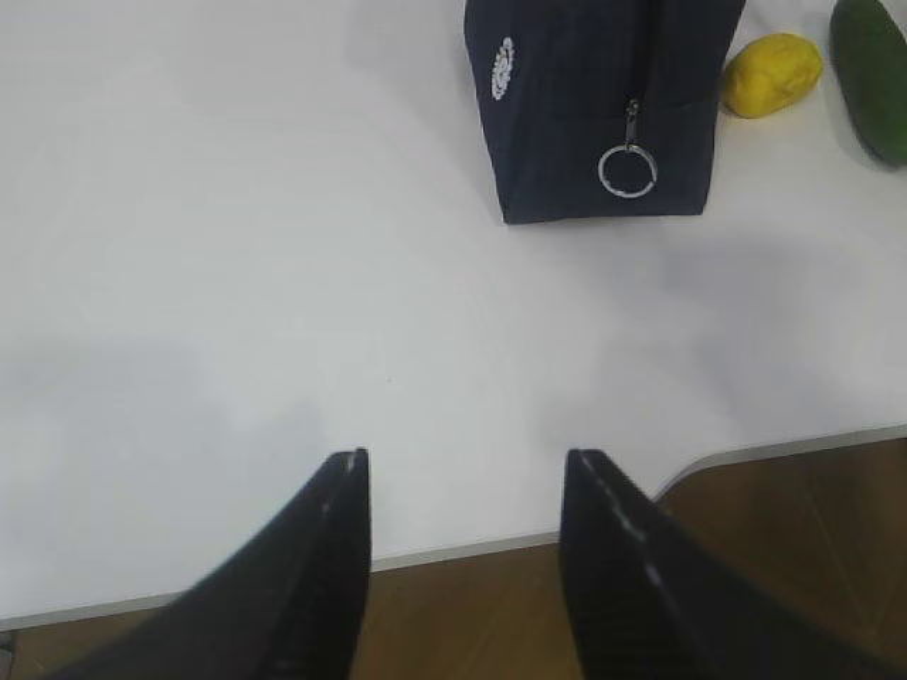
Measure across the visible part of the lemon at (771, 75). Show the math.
Real size ≈ 4.2 cm
Endpoints: (756, 42), (785, 106)
Size in the image = √((785 − 756)² + (106 − 42)²) = 70 px
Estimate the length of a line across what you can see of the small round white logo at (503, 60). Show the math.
Real size ≈ 3.4 cm
Endpoints: (495, 100), (509, 37)
Size in the image = √((509 − 495)² + (100 − 37)²) = 65 px
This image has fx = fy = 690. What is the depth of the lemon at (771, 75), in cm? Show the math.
Distance = focal length × real size / size in the image = 690 × 4.2 / 70 = 41.4 cm
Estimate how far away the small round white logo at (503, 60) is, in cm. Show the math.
Distance = focal length × real size / size in the image = 690 × 3.4 / 65 = 36.1 cm
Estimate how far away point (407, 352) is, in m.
0.355
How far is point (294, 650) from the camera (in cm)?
6.9
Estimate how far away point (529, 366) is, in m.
0.351
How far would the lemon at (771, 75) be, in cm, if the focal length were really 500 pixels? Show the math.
Distance = focal length × real size / size in the image = 500 × 4.2 / 70 = 30.0 cm
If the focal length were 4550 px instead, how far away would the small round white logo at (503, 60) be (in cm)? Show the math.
Distance = focal length × real size / size in the image = 4550 × 3.4 / 65 = 238.0 cm
